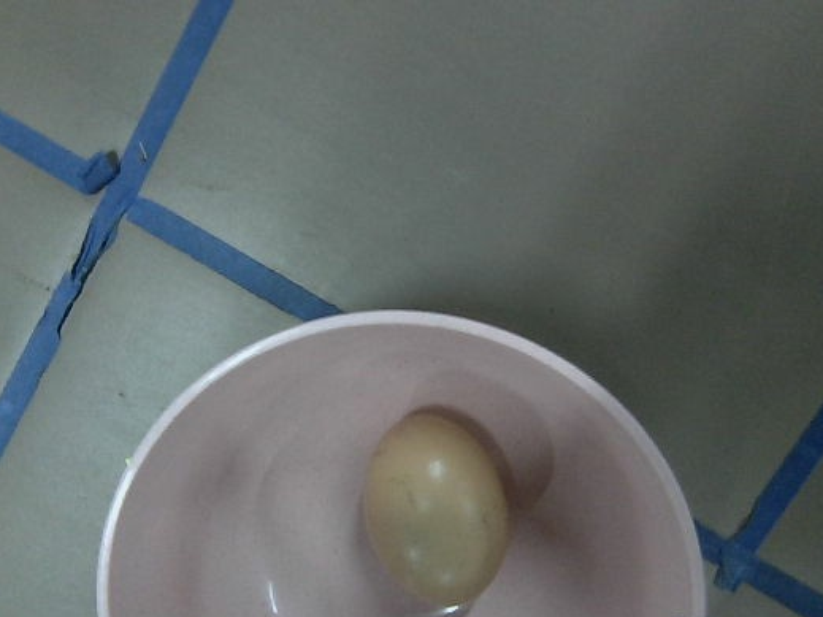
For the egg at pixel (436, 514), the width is 1.6in.
